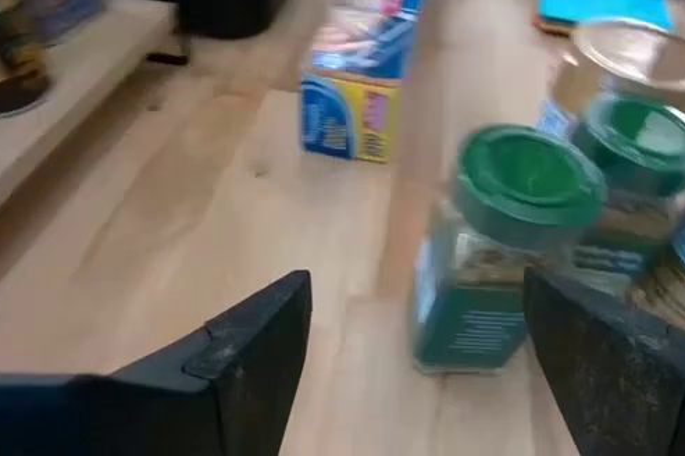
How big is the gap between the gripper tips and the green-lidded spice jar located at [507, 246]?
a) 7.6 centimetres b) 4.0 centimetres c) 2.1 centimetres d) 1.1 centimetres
b
